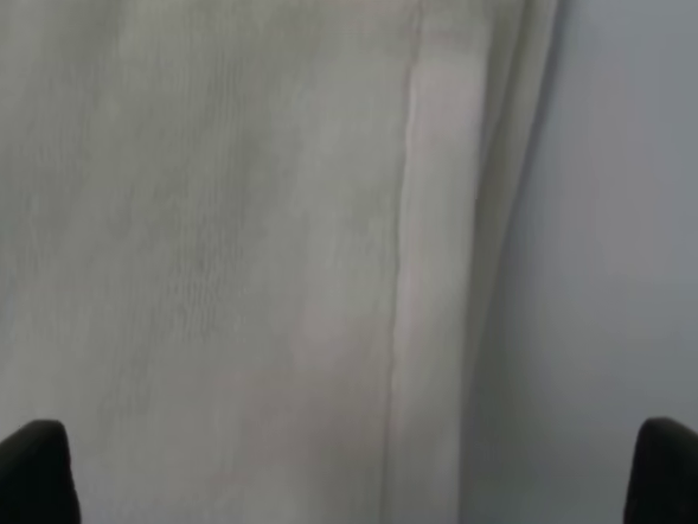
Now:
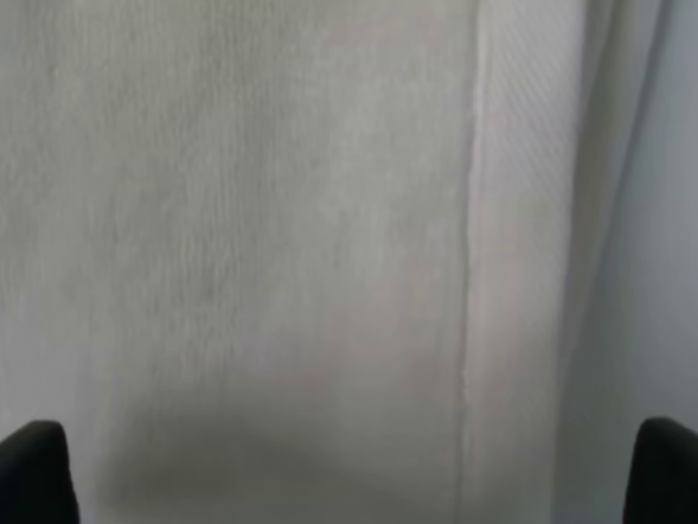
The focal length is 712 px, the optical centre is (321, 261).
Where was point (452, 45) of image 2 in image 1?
[386, 100]
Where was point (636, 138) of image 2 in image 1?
[524, 178]
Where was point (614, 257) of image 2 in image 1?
[509, 270]
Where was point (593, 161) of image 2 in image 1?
[492, 194]
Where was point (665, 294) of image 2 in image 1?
[549, 301]
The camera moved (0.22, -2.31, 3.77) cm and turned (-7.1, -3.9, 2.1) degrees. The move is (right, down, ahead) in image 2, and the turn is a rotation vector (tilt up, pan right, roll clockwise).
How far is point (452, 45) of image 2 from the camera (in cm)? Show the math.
Same point in image 1: (386, 100)
Lens distortion: small
Corrected for the turn = (386, 100) rotated by (7.1, 3.9, -2.1) degrees = (431, -1)
Disparity in y = -1 - 45 = -46 px
Pixels from centre = -1 - 261 = -262 px
Depth = (focal length * move down - pixels from centre * move ahead) / disparity = (712 * (-2.31) - (-262) * 3.77) / (-46) = (-1644.72 - (-987.74)) / (-46) = -656.98 / (-46) = 14.3 cm
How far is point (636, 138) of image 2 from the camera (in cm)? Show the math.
Same point in image 1: (524, 178)
Lens distortion: small
Corrected for the turn = (524, 178) rotated by (7.1, 3.9, -2.1) degrees = (578, 75)
Disparity in y = 75 - 138 = -63 px
Pixels from centre = 75 - 261 = -186 px
Depth = (focal length * move down - pixels from centre * move ahead) / disparity = (712 * (-2.31) - (-186) * 3.77) / (-63) = (-1644.72 - (-701.22)) / (-63) = -943.5 / (-63) = 15.0 cm
